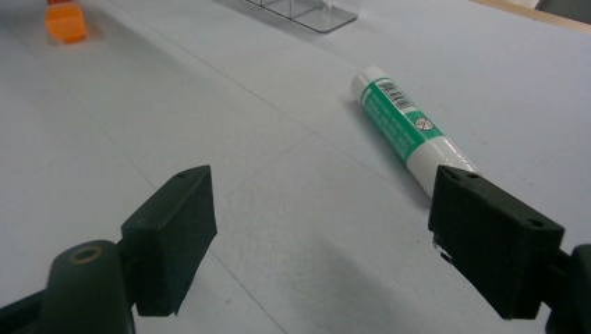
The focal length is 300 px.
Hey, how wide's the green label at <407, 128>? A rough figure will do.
Close to 2 cm.
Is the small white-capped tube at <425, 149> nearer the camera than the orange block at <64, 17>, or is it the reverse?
Pretty sure it's the small white-capped tube.
